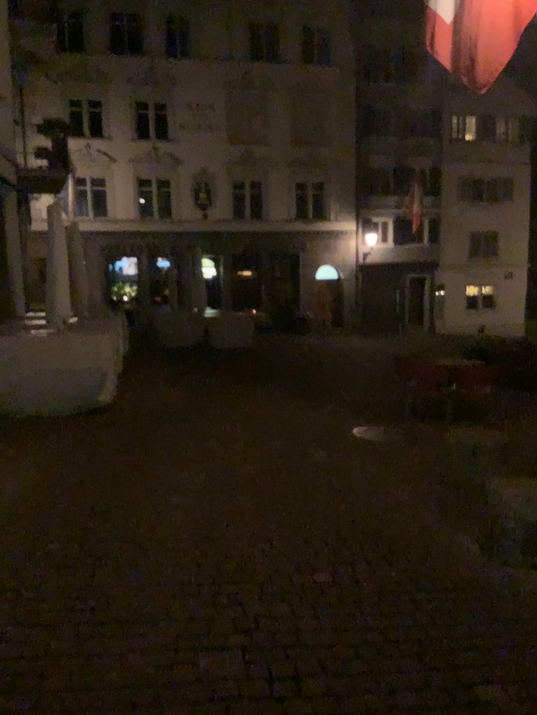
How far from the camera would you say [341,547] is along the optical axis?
352 cm

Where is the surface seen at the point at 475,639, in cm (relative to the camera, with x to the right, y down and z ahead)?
(90, 126, 260)

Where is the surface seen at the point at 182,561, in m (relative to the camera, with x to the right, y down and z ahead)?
(-0.46, 1.15, 3.25)

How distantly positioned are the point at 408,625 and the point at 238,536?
4.03ft

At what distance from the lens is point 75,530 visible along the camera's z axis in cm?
360

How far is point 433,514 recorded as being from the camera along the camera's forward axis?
4102 millimetres

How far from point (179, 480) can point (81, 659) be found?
7.31 ft

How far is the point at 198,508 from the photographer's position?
4.05 metres

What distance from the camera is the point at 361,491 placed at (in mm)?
4527

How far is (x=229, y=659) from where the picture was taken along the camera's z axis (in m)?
2.41

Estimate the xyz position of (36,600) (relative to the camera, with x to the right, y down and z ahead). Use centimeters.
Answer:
(-108, 118, 281)

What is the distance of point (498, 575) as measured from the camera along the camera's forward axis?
3.17 m

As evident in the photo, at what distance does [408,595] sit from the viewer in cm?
298

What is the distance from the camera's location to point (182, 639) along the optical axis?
253 cm
